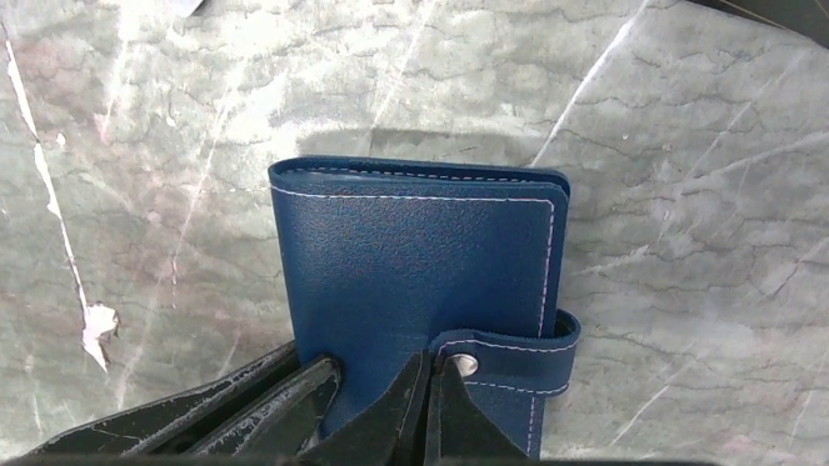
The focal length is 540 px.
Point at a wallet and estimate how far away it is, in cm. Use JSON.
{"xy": [419, 242], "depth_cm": 14.1}
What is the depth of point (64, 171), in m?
0.160
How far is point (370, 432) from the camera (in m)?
0.089
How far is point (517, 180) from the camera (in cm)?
13.8
